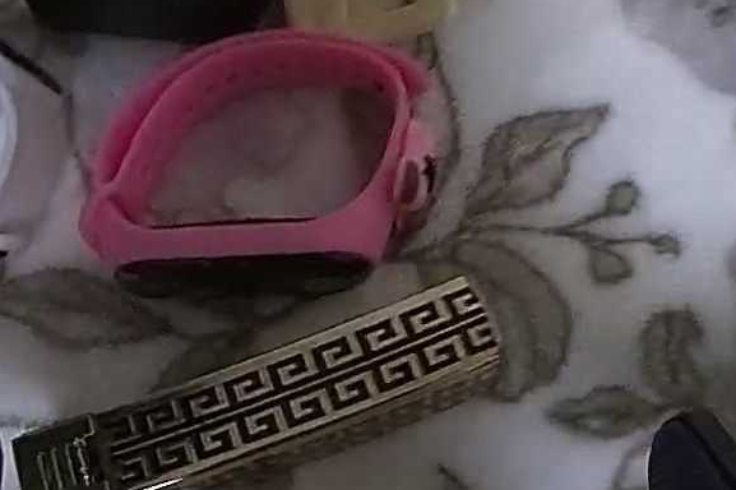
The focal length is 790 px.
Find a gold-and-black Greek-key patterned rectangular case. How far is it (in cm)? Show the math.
Position in the image: (268, 419)
Edge pixels: (240, 361), (277, 462)
Apparent size = √((277 − 240)² + (462 − 361)²) = 108 px
Actual size ≈ 1.7 cm
Distance from the camera = focal length × actual size ÷ apparent size = 790 × 1.7 ÷ 108 = 12.4 cm
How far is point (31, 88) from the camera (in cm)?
14.4
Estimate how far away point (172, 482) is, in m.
0.111
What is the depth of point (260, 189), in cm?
15.2
